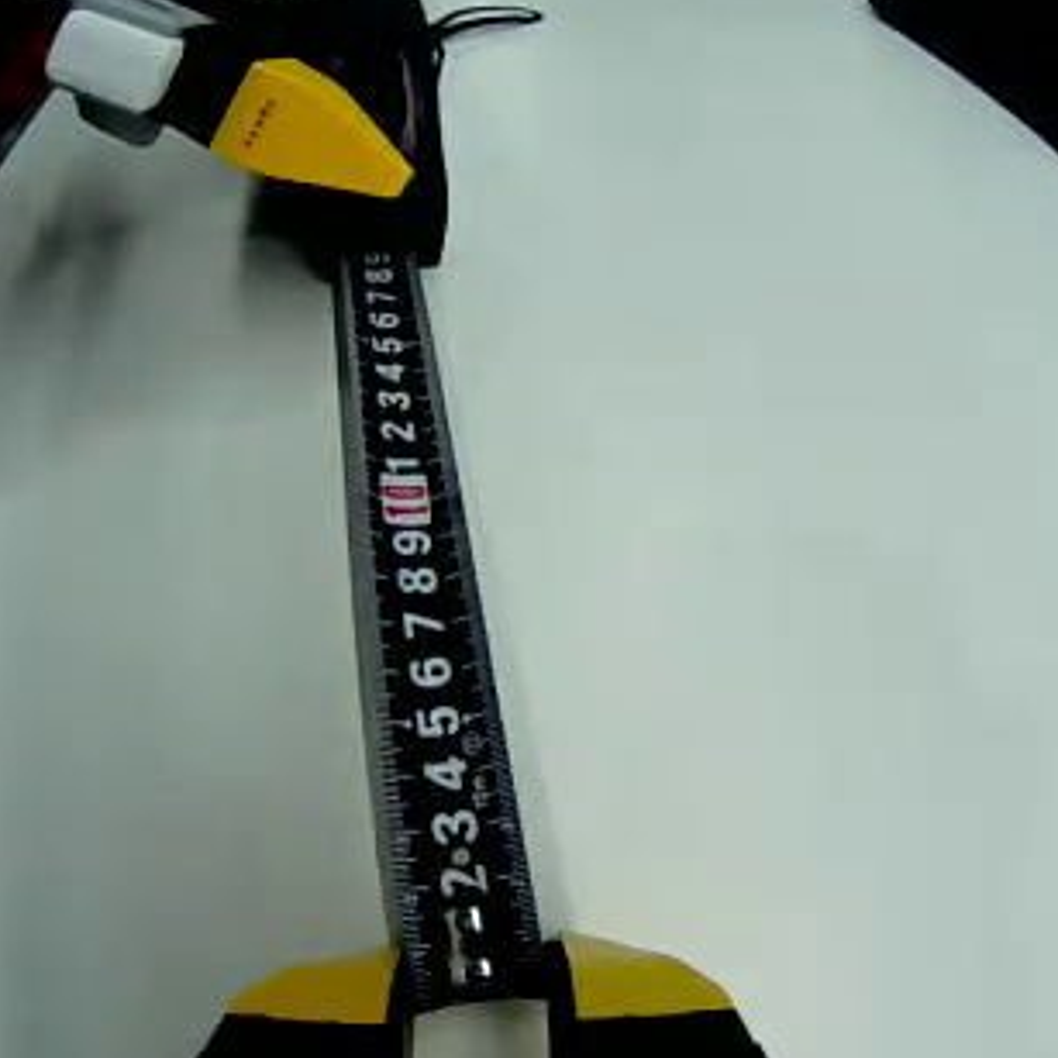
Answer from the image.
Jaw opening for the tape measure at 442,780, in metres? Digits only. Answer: 0.023
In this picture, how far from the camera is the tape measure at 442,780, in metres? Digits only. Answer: 0.126
